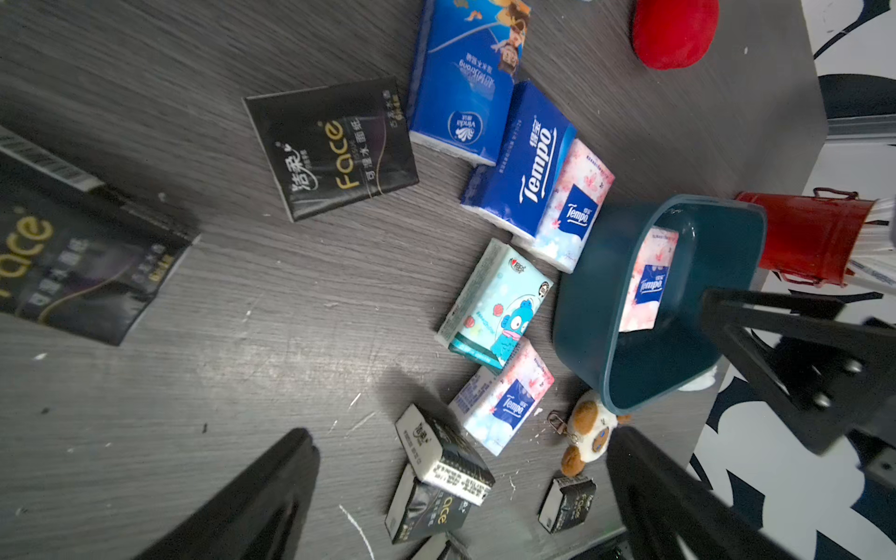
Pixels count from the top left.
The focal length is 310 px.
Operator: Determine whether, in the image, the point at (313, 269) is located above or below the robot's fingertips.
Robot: above
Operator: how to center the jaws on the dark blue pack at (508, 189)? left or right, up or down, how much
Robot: right: 3.1 cm; up: 4.6 cm
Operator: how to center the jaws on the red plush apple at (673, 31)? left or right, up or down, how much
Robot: right: 15.5 cm; up: 12.9 cm
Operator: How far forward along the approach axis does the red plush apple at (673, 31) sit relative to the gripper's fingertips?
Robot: 20.6 cm
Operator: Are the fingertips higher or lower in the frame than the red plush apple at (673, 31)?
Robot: lower
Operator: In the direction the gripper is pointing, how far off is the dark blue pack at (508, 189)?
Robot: 11.9 cm
